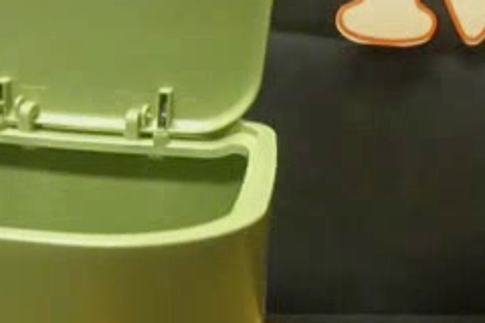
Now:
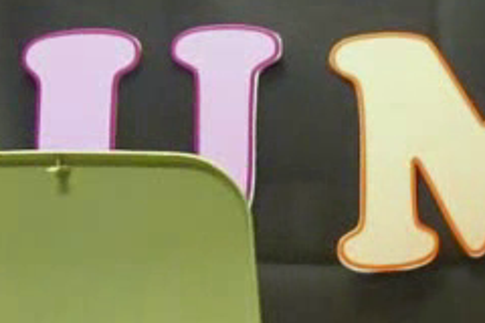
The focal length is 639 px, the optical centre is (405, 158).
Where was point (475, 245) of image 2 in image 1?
[471, 32]
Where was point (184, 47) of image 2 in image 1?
out of view
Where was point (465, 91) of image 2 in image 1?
out of view
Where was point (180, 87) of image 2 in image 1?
out of view
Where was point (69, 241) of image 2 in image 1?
out of view
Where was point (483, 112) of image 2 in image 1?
out of view
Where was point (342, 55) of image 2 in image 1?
out of view
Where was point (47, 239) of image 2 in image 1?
out of view
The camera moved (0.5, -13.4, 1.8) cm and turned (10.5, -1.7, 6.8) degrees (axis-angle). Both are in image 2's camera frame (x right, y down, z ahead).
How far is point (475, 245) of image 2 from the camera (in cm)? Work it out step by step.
Match in image 1: (471, 32)
Lens distortion: too large to triangulate
Estimated depth ≈ 68.9 cm
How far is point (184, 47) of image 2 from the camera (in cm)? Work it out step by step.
Match in image 1: out of view, so can't triangulate
Estimated depth ≈ 65.0 cm
